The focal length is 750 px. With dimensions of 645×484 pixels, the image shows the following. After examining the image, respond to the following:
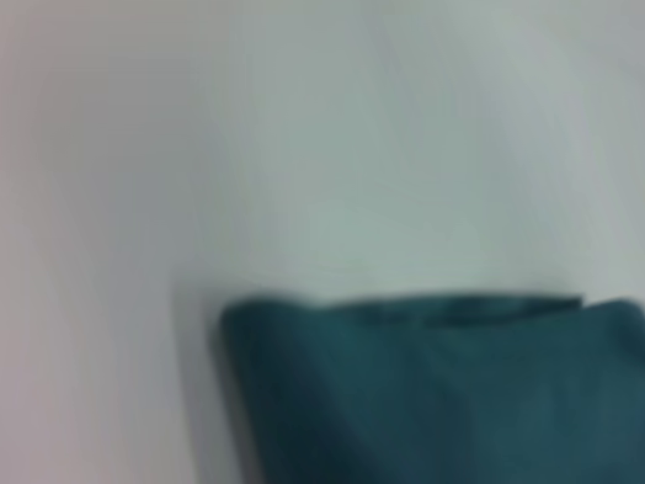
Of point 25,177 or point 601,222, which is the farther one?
point 601,222

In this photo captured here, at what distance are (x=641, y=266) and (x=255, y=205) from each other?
367mm

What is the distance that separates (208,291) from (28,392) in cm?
7.6

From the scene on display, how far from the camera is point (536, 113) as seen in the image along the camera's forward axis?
0.535 metres

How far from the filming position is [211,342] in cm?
27.0

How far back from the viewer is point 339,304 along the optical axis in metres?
0.322

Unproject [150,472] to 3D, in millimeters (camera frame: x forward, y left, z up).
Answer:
(236, 53, -72)

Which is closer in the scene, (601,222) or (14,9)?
(14,9)

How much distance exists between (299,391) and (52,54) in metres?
0.148

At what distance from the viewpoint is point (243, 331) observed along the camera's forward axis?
27.1 centimetres

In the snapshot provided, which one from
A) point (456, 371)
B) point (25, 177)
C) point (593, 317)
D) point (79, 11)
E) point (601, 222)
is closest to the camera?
point (25, 177)

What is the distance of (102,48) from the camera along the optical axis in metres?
0.286

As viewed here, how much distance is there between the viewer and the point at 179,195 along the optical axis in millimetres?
286

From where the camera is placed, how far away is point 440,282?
1.243 ft

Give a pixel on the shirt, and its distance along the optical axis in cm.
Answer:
[468, 416], 32.6 cm

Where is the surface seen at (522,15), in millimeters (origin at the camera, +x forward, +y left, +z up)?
(585, -156, 177)

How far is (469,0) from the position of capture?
1.736ft

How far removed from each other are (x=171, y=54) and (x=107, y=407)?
148 millimetres
